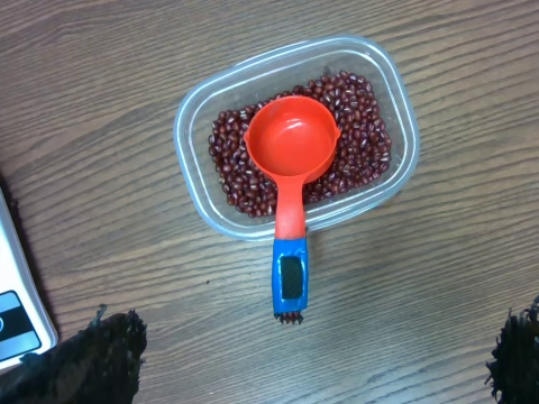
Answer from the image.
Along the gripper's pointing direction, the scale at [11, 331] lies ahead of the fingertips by 161 mm.
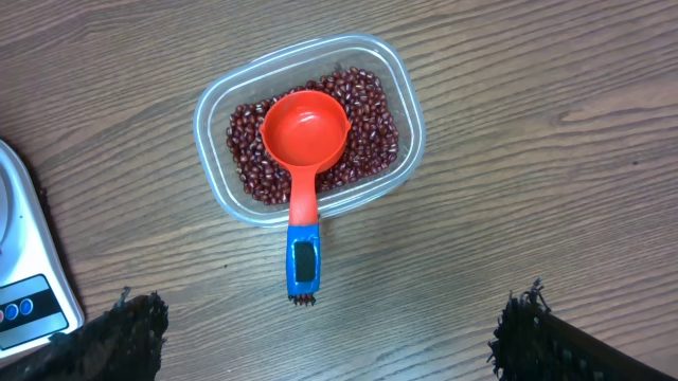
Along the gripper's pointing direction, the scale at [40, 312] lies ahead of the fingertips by 161 mm.
